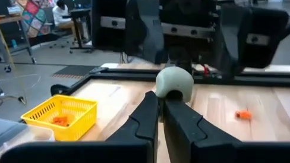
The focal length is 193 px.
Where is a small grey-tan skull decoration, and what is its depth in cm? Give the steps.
Position in the image: (174, 80)
Edges: (156, 79), (192, 86)
Apparent size = √((192 − 156)² + (86 − 79)²) = 37 px
True size ≈ 2.0 cm
Depth = focal length × true size / apparent size = 193 × 2.0 / 37 = 10.4 cm
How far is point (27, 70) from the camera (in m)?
3.882
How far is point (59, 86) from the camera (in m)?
0.659
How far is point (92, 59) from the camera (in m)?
4.054
